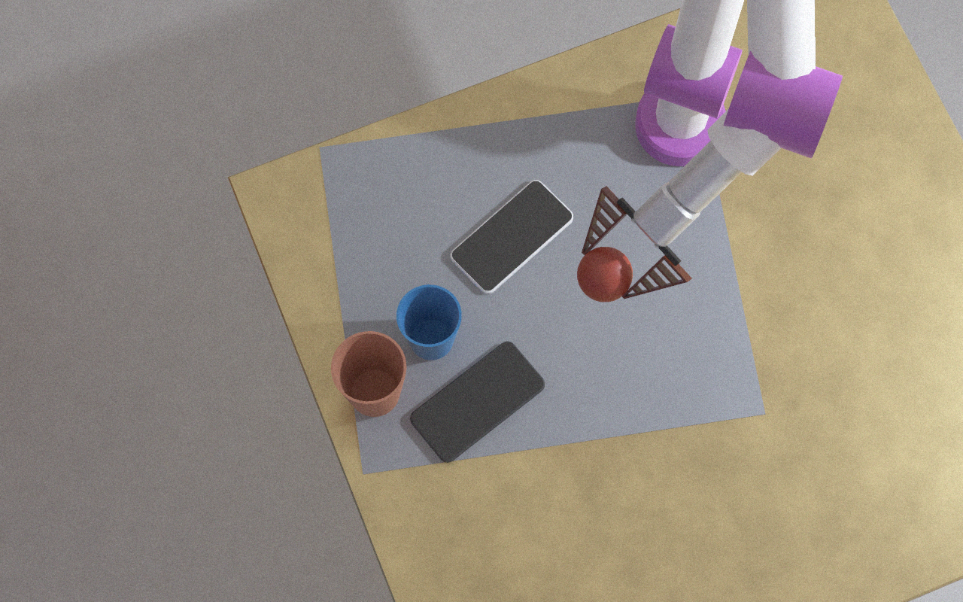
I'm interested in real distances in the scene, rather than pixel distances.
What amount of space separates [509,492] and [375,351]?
0.224 meters

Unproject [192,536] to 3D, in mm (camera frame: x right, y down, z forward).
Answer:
(-455, 371, 2762)

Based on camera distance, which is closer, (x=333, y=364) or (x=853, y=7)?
(x=333, y=364)

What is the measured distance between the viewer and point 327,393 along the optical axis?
205.9 centimetres

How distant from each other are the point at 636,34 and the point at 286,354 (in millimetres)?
929

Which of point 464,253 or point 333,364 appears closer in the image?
point 333,364

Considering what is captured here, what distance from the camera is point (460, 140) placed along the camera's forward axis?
215.8cm

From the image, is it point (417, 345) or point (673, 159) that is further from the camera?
point (673, 159)

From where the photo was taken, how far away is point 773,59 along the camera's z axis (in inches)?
64.36

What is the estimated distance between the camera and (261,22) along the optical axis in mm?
3043

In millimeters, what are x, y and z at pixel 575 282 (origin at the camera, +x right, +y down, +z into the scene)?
(112, -22, 2099)

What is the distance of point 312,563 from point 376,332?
87.6 centimetres

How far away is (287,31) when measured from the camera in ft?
9.965

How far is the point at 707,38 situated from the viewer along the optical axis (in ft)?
6.247

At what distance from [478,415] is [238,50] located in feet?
3.971

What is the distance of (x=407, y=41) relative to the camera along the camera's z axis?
119.31 inches

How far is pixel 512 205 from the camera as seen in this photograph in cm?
212.2
